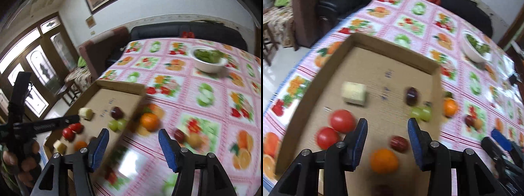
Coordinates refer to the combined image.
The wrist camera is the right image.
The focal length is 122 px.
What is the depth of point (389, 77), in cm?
23.2
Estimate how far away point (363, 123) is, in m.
0.107
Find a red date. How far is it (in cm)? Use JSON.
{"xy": [399, 143], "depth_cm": 15.9}
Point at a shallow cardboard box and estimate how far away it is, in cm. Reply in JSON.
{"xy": [393, 47], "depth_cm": 23.8}
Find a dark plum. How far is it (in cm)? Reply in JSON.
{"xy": [411, 95], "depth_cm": 20.2}
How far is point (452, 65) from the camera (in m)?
0.305
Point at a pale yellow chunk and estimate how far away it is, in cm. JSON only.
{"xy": [353, 93], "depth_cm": 17.4}
